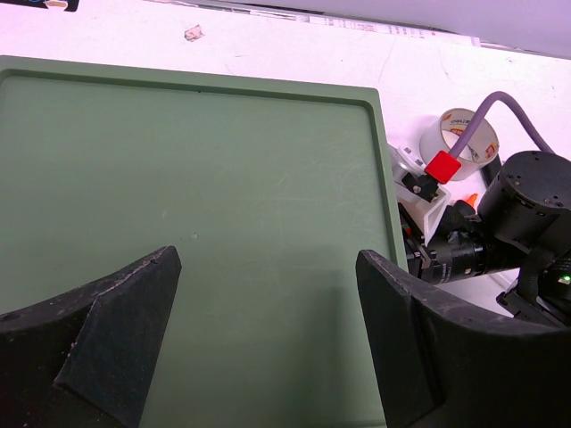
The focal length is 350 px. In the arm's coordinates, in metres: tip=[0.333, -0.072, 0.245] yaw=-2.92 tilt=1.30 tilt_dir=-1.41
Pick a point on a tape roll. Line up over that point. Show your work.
Tape roll: pixel (483, 147)
Where the gripper would land: (261, 264)
Error right in the picture ~ 0.319 m
Error up in the picture ~ 0.228 m
Picture right, in the arm's axes = (cos(yaw), sin(yaw)) = (cos(-2.92), sin(-2.92)) = (-0.976, -0.220)
Picture up, in the arm's axes = (-sin(yaw), cos(yaw)) = (0.220, -0.976)
Move = error right * picture right + error up * picture up = 0.319 * (-0.976, -0.220) + 0.228 * (0.220, -0.976) = (-0.261, -0.293) m
Target = tip + move = (0.333, -0.072) + (-0.261, -0.293) = (0.072, -0.365) m
Length of the move = sqrt((-0.261)**2 + (-0.293)**2) = 0.392 m
Lined up before moving (within 0.02 m)? 0.392 >= 0.02, so no
